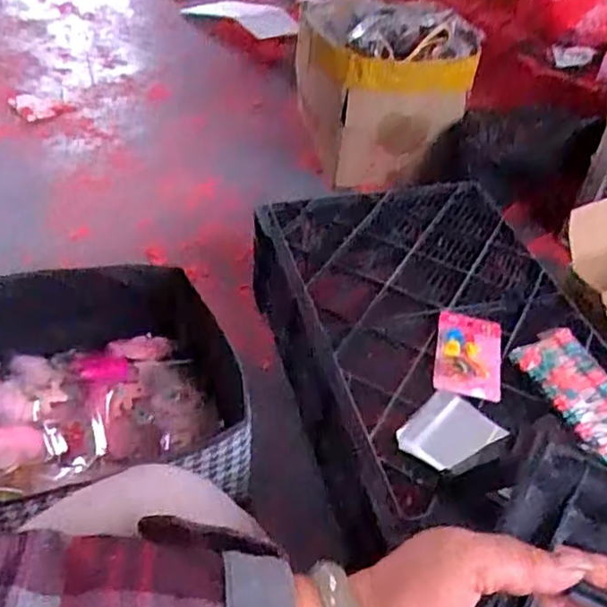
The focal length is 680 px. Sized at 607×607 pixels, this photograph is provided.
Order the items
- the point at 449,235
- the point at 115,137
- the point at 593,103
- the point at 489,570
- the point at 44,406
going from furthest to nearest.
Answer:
the point at 115,137 > the point at 593,103 > the point at 449,235 > the point at 44,406 > the point at 489,570

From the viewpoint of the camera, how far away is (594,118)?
1.348 metres

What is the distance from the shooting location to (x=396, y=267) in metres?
1.014

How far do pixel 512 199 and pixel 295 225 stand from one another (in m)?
0.597

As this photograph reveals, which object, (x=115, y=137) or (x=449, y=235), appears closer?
(x=449, y=235)

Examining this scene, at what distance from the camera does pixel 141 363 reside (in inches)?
38.54

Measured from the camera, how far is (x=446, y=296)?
0.931 meters

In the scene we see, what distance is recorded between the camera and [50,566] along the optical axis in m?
0.272

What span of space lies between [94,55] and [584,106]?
1188 millimetres

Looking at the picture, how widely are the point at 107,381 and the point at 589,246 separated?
0.733 m

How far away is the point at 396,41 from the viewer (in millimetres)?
1326

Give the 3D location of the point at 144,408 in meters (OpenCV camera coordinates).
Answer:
(-0.208, 0.138, 0.884)

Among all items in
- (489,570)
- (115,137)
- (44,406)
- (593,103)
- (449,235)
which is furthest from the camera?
(115,137)

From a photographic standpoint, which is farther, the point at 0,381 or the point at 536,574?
the point at 0,381

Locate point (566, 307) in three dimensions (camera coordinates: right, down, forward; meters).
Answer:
(0.363, 0.006, 0.941)

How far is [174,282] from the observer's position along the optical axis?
37.13 inches

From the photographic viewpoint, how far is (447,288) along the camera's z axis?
0.944 meters

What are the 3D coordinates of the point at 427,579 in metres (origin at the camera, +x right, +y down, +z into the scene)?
(0.052, 0.117, 0.285)

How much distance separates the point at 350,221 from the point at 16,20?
5.200 feet

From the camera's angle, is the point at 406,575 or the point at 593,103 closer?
the point at 406,575

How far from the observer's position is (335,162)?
140.6 cm

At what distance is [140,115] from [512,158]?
796 millimetres

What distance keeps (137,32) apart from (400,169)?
921 mm
